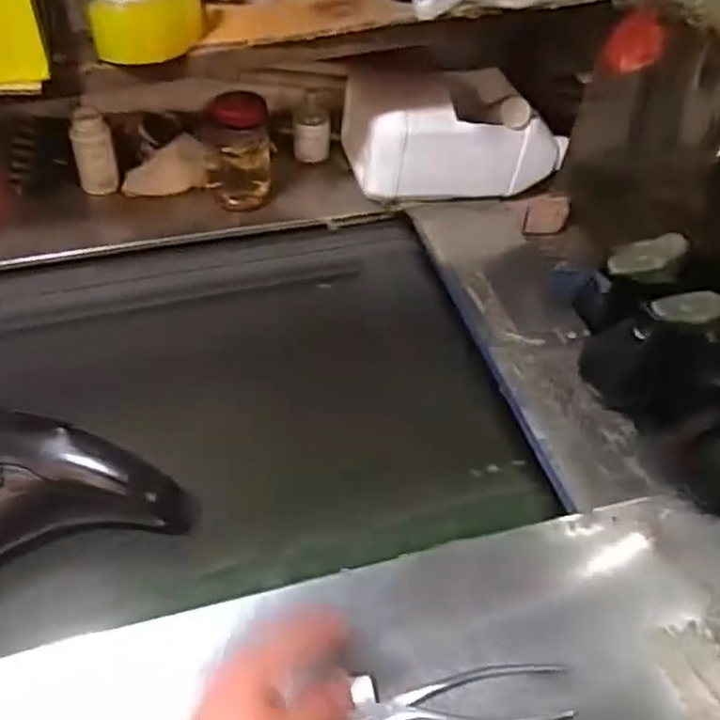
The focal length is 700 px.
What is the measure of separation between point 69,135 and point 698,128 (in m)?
0.752

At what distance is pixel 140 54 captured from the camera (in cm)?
67.0

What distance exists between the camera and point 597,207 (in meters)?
0.969

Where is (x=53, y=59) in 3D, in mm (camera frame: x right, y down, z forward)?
(-280, -274, 639)

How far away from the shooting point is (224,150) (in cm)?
88.9

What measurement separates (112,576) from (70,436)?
0.574 ft

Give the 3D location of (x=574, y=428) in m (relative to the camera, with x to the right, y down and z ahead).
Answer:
(0.223, 0.071, 0.729)

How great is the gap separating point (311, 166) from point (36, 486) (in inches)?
23.90

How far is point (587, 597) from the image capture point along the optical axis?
0.615 meters

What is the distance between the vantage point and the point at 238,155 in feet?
2.931

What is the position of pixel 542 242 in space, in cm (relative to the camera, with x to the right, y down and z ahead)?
(26.5, -16.9, 101.5)

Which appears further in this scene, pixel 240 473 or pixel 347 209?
pixel 347 209

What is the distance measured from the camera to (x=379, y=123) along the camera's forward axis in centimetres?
87.2

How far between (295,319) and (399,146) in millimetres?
256

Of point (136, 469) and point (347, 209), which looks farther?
point (347, 209)

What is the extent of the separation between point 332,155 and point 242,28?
13.05 inches

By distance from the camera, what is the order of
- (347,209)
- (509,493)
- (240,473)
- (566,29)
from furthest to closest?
(566,29) → (347,209) → (240,473) → (509,493)

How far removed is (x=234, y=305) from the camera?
857mm

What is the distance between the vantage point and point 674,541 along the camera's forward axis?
2.107 feet

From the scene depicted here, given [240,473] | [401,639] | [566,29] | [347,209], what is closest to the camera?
[401,639]

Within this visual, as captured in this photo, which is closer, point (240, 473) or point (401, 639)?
point (401, 639)

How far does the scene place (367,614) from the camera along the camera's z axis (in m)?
0.591

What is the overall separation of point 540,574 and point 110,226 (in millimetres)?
725
